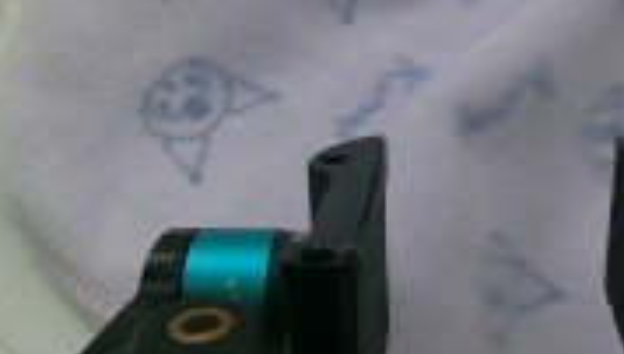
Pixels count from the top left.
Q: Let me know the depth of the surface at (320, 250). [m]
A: About 0.08m
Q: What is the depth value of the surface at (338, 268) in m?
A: About 0.08m
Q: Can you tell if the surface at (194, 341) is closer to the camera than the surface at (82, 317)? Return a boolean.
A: True
